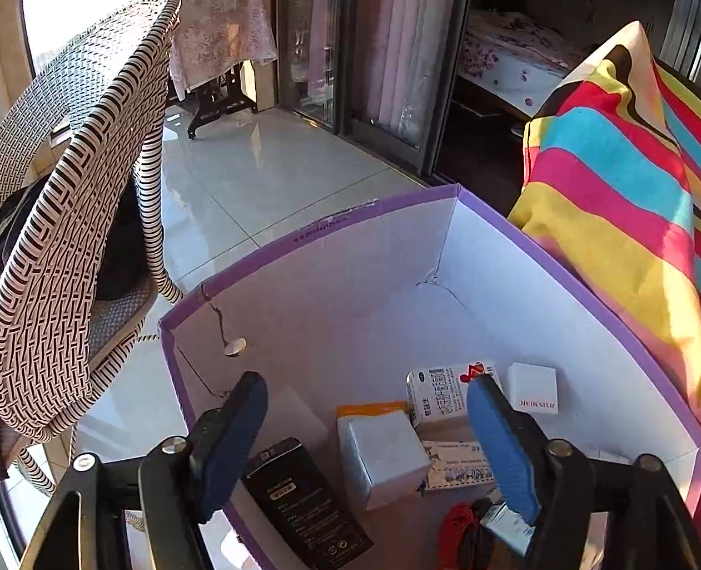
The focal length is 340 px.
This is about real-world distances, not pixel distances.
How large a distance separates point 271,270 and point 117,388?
2.688 ft

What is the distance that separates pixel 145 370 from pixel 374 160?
1.08m

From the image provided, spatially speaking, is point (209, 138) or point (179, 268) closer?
point (179, 268)

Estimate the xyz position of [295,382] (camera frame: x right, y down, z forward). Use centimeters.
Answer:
(-4.4, 7.7, 26.3)

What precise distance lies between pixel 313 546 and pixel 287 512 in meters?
0.03

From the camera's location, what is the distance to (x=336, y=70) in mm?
1145

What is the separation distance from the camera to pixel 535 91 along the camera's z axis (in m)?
1.22

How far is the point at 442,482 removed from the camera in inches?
7.84

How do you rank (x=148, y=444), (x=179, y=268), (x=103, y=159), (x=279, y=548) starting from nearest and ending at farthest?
(x=279, y=548), (x=103, y=159), (x=148, y=444), (x=179, y=268)

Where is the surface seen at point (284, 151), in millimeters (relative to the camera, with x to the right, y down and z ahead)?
(-274, -550, 1326)

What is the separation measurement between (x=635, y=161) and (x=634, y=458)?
245 millimetres

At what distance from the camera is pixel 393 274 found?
0.29m

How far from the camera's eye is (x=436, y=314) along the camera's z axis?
1.005 feet

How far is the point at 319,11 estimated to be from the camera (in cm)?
110.0

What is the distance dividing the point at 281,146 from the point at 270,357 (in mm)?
1281

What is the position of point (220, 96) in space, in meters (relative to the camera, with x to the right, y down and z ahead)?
(-0.619, -0.881, 1.354)

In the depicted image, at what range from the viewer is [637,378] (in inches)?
6.60

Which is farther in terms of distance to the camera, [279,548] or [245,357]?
[245,357]

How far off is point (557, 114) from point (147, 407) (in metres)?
0.95

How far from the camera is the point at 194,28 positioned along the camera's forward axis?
967mm

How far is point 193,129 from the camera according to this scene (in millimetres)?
1346

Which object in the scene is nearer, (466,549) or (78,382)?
(466,549)

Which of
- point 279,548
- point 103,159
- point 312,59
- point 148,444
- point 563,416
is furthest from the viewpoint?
point 312,59
